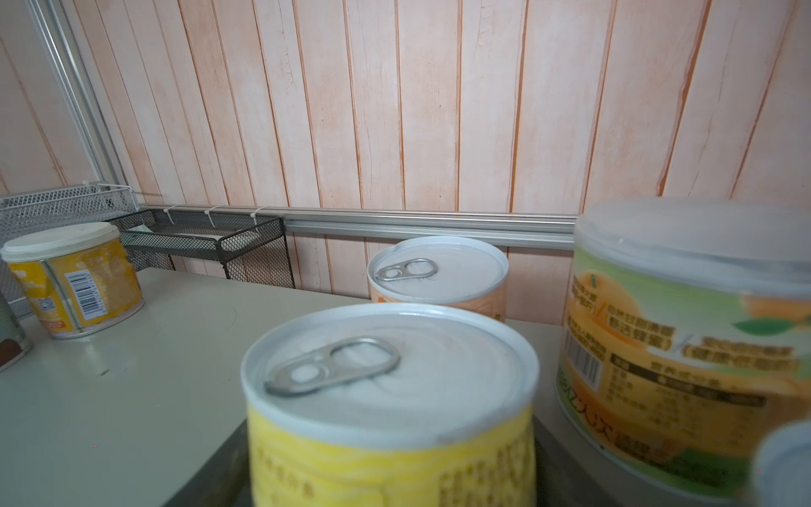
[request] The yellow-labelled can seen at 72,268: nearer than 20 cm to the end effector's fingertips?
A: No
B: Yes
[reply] A
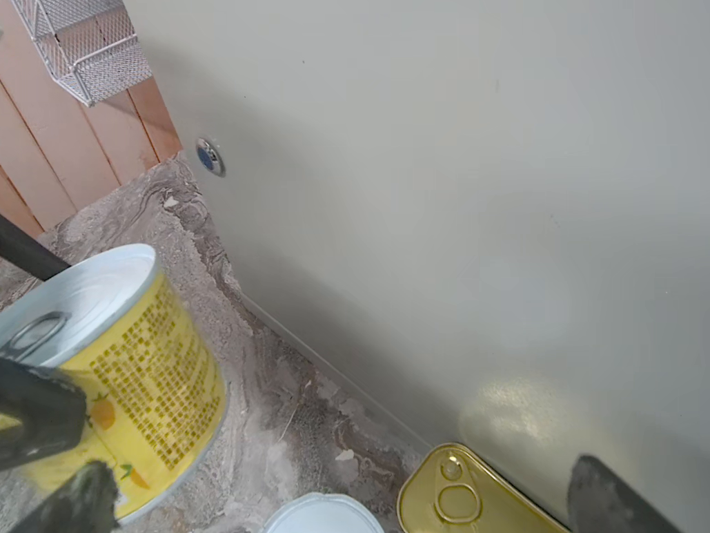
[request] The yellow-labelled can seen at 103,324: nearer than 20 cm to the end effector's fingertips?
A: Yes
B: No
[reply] A
